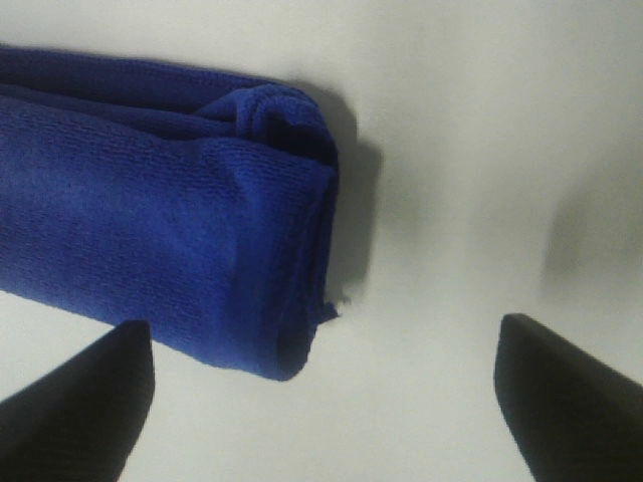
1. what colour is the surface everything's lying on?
off-white or light grey
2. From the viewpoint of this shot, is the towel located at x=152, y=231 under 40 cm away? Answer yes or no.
Yes
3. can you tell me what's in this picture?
a folded dark blue cloth, probably a towel, lies on a pale surface at the left, with two dark gripper fingertips showing at the bottom corners.
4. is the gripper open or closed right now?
it's open, with a wide gap between the two fingers.
